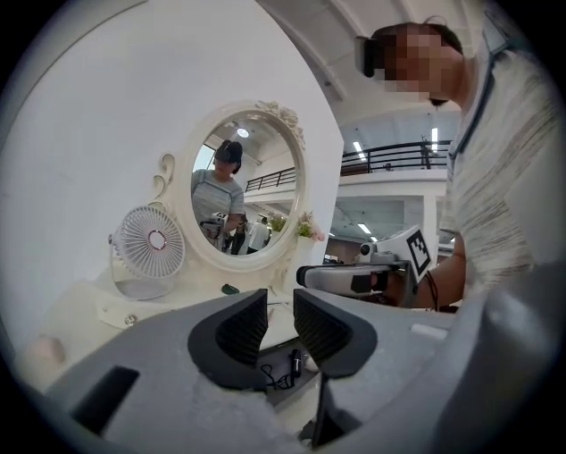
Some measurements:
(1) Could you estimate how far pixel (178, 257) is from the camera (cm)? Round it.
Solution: Around 25 cm.
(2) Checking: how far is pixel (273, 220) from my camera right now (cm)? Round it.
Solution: Around 61 cm.
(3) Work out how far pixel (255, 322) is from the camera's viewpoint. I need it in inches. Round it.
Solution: Around 4 in.
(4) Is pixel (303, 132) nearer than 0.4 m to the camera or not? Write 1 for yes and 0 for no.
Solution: 0
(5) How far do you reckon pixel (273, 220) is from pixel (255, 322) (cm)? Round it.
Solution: Around 53 cm.
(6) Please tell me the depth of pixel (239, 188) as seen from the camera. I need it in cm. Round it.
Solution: Around 49 cm.
